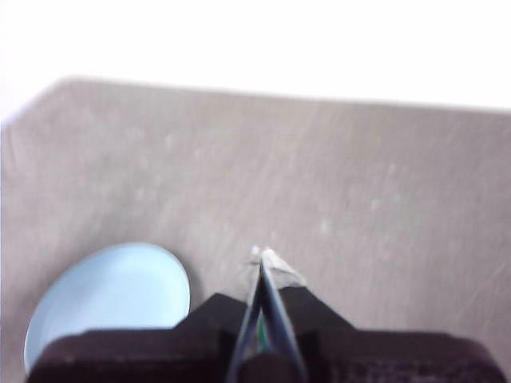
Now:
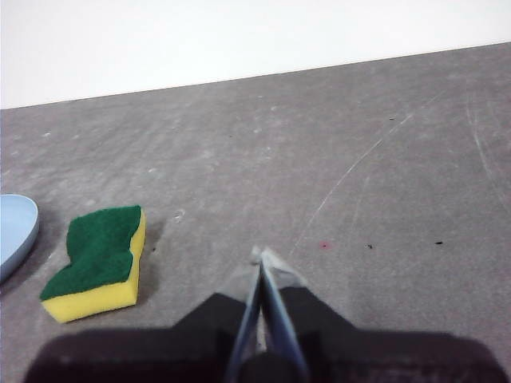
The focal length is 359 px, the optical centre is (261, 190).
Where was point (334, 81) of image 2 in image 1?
[462, 137]
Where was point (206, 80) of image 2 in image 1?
[319, 93]
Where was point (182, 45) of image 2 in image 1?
[303, 58]
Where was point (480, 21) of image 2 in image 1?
out of view
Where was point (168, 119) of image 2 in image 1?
[284, 152]
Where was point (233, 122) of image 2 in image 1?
[350, 179]
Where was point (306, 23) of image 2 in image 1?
[446, 59]
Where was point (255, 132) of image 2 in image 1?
[374, 204]
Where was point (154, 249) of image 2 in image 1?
hidden
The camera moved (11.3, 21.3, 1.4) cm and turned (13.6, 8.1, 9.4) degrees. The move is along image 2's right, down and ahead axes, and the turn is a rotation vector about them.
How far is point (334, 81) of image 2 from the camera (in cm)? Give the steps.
Match in image 1: (462, 137)
Lens distortion: small
Corrected for the turn = (462, 137) rotated by (-13.6, -8.1, -9.4) degrees = (394, 197)
Shift in y = 197 - 81 = 116 px
Pixels from centre = 197 - 190 = 7 px
Depth = (focal length × move down - pixels from centre × move ahead) / shift = (359 × 21.3 - 7 × 1.4) / 116 = (7646.7 - 9.8) / 116 = 7636.9 / 116 = 65.8 cm
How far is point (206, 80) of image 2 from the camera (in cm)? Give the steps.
Match in image 1: (319, 93)
Lens distortion: small
Corrected for the turn = (319, 93) rotated by (-13.6, -8.1, -9.4) degrees = (258, 177)
Shift in y = 177 - 80 = 97 px
Pixels from centre = 177 - 190 = -13 px
Depth = (focal length × move down - pixels from centre × move ahead) / shift = (359 × 21.3 - (-13) × 1.4) / 97 = (7646.7 - (-18.2)) / 97 = 7664.9 / 97 = 79.0 cm
